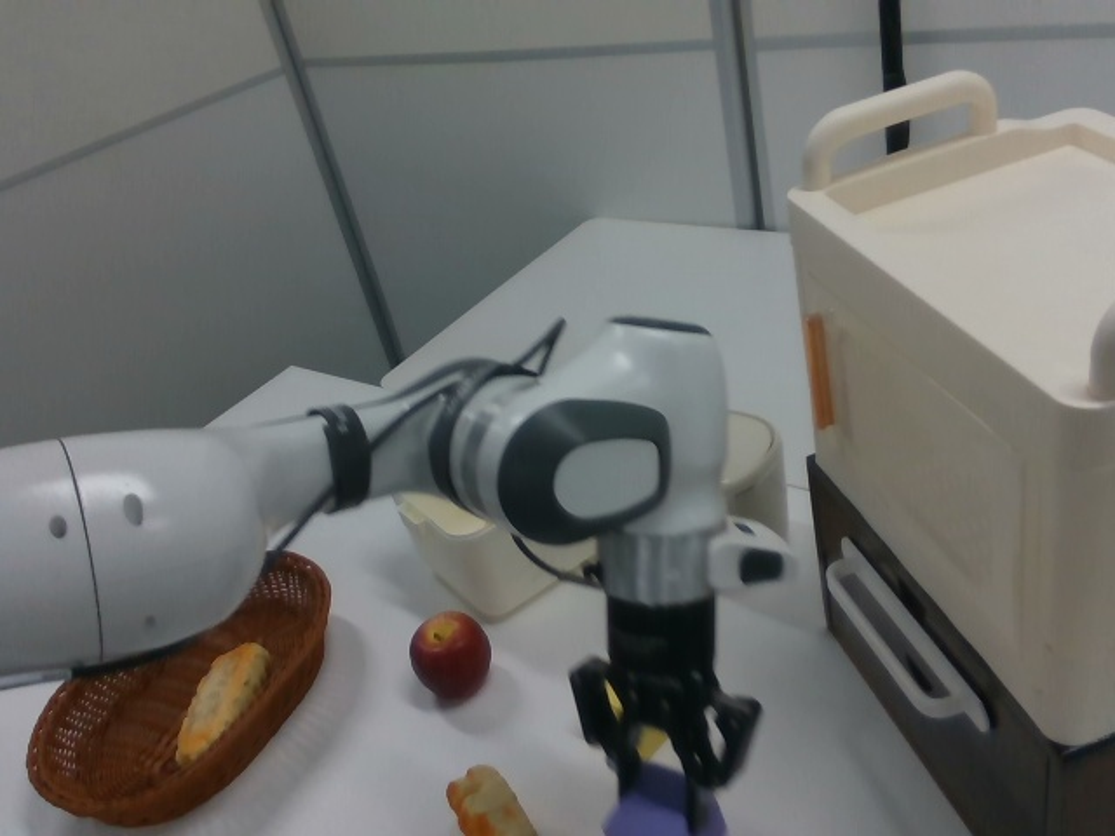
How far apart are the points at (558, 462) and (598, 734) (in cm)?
26.0
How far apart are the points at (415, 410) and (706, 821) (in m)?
0.341
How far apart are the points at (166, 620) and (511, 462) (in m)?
0.196
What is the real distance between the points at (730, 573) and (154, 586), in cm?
35.3
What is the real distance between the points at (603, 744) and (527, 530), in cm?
23.1
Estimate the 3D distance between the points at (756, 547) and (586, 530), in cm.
13.5
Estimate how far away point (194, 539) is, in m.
0.484
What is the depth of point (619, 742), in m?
0.738
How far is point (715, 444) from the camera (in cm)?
65.2
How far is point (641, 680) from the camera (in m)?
0.685
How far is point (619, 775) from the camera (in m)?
0.752
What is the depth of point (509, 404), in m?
0.607
